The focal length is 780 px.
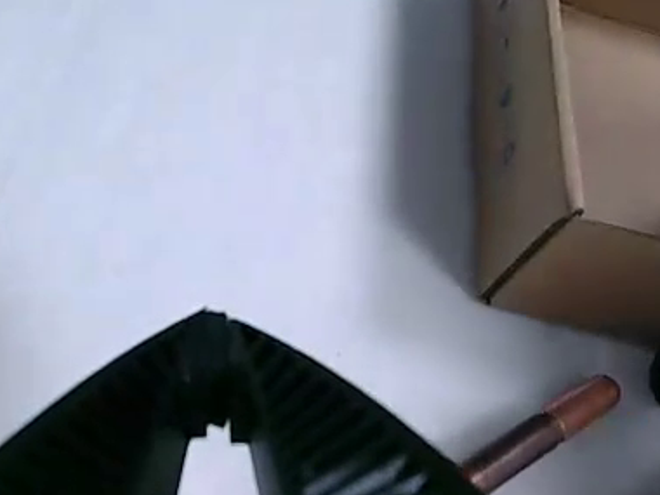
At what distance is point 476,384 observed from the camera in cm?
22.3

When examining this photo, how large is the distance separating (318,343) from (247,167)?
0.060 m

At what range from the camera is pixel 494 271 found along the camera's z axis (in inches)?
9.17

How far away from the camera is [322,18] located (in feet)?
0.928

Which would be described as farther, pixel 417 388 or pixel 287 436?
pixel 417 388

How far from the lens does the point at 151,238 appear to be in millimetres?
215

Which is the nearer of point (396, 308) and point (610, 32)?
point (396, 308)

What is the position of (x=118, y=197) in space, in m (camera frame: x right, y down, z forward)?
(-0.060, -0.014, 0.219)

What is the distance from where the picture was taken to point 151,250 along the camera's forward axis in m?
0.213

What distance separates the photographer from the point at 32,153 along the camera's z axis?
0.713ft

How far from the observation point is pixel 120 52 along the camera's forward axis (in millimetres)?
246

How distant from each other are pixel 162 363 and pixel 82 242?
101mm

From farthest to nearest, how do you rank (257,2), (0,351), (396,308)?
(257,2) → (396,308) → (0,351)

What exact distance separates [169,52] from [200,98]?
0.021 metres

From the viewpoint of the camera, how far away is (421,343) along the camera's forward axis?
22.4cm

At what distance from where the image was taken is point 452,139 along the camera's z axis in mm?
269

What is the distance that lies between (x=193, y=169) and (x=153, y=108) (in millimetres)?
25

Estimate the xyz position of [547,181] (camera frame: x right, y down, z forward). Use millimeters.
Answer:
(57, -18, 212)

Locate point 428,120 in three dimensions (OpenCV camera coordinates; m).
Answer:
(0.034, -0.044, 0.271)

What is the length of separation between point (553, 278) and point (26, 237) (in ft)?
0.473

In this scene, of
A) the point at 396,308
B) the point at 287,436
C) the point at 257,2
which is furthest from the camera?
the point at 257,2

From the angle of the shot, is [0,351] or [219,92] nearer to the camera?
[0,351]

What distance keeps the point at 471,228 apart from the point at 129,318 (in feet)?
0.365
